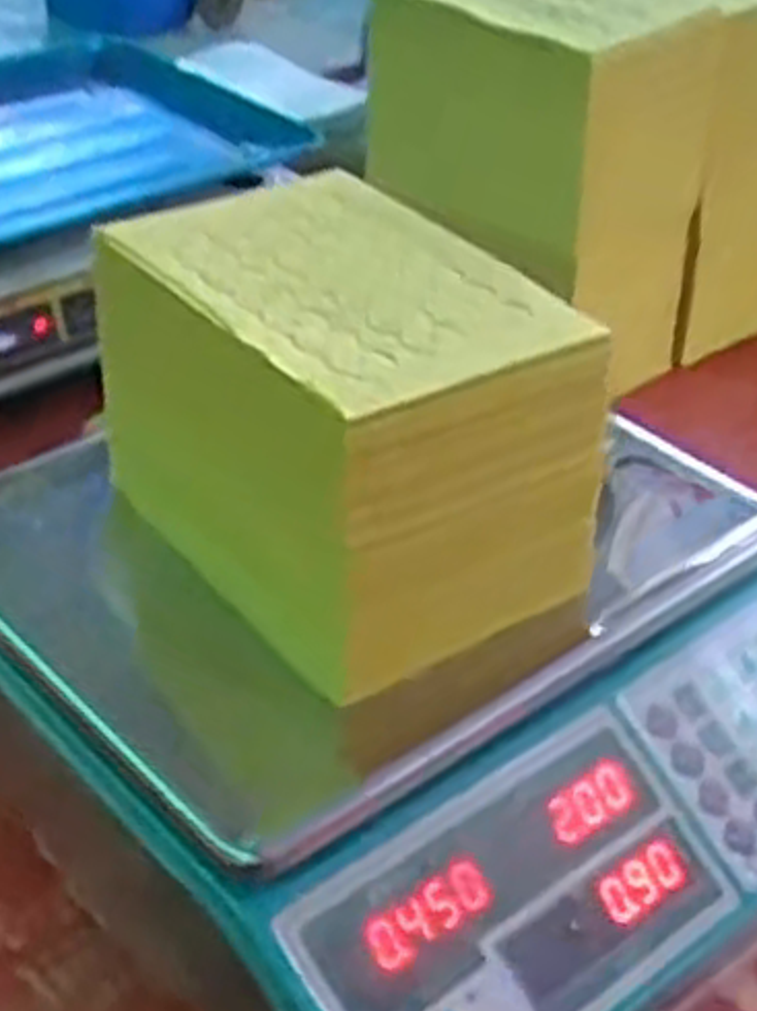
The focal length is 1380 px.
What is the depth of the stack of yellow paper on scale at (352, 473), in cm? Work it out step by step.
Edges: (342, 174), (342, 709)
Real size ≈ 19.9 cm
Apparent size = 709 − 174 = 535 px
Distance from the camera = focal length × real size ÷ apparent size = 1380 × 19.9 ÷ 535 = 51.3 cm
